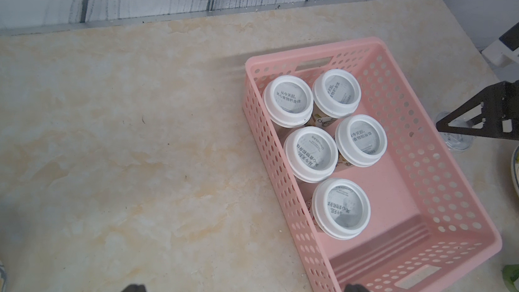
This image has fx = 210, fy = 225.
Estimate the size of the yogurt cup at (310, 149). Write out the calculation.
Physical size: about 6.7 cm
Opposite edges: (302, 127), (322, 179)
Apparent size = sqrt((322 - 302)^2 + (179 - 127)^2) = 56 px
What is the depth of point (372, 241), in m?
0.327
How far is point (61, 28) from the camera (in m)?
0.350
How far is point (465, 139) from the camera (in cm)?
36.8
